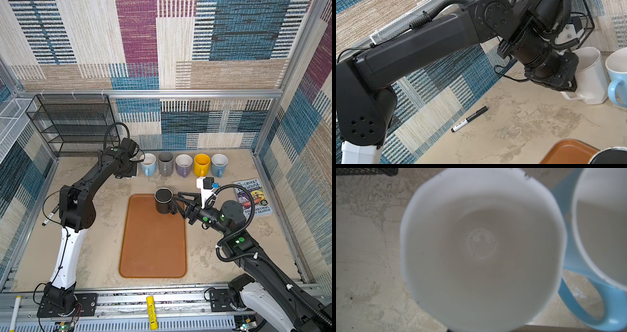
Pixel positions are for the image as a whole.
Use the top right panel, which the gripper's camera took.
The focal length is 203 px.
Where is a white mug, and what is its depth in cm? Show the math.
Location: (591, 78)
Edges: (582, 100), (599, 51)
Size in pixels = √((599 - 582)² + (100 - 51)²) = 52 px
Actual size ≈ 11.2 cm
Distance from the camera = focal length · actual size / size in pixels = 203 · 11.2 / 52 = 43.7 cm
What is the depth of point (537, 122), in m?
0.54
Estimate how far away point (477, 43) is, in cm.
31.0
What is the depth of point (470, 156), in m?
0.57
